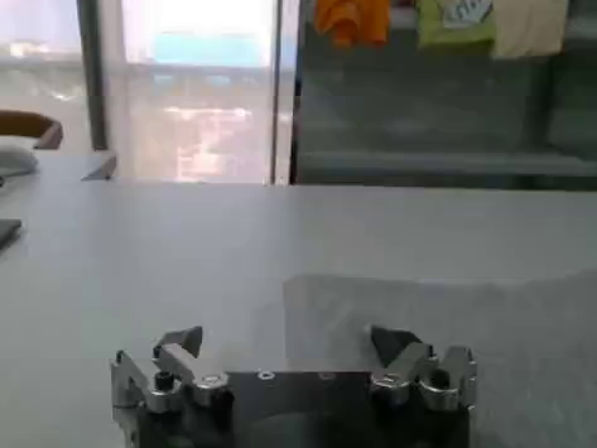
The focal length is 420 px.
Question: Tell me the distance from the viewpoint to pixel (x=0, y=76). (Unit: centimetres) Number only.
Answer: 153.1

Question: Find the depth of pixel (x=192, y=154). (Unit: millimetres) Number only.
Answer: 1693

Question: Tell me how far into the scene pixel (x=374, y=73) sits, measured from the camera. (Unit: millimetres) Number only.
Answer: 1460

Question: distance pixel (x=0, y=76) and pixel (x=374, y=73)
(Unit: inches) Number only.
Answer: 55.9

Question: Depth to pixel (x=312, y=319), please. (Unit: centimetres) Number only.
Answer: 28.5

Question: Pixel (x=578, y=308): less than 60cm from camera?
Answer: yes

